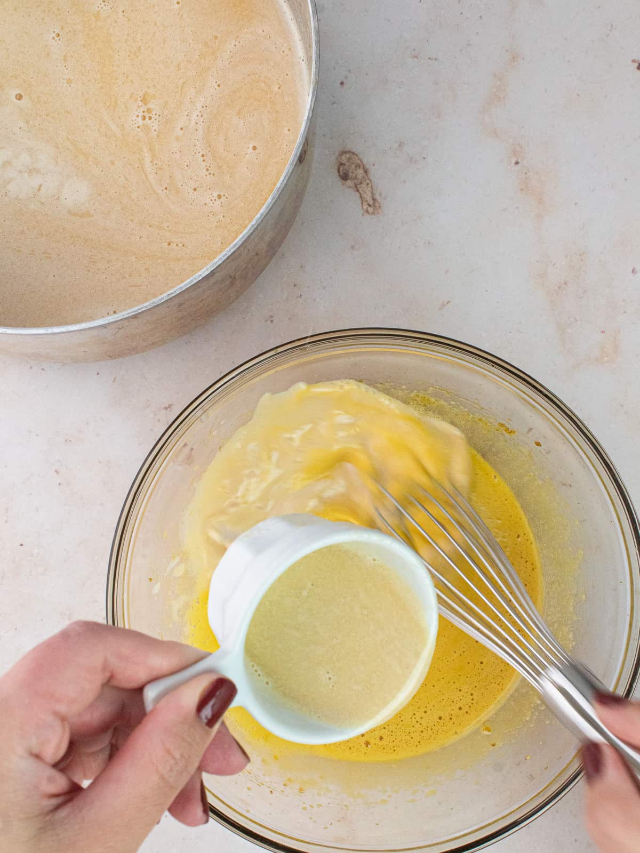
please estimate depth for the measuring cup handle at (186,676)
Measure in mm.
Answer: approx. 365 mm
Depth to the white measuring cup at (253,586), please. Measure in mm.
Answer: approx. 381 mm
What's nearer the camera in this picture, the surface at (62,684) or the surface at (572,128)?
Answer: the surface at (62,684)
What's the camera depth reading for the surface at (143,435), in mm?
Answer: approx. 497 mm
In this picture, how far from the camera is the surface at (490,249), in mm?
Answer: approx. 493 mm
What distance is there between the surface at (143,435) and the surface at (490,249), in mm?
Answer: approx. 178 mm
